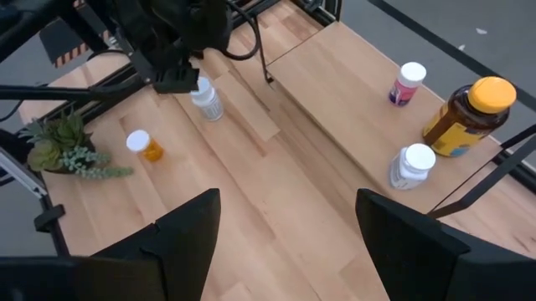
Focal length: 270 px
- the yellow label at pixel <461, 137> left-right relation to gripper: Right
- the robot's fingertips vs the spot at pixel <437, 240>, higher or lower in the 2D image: Higher
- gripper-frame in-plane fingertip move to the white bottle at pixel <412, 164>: 188 mm to the right / 90 mm down
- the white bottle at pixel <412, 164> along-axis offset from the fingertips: 244 mm
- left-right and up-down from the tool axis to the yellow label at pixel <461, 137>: 268 mm to the right / 61 mm down
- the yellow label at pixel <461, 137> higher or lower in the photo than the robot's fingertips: Higher
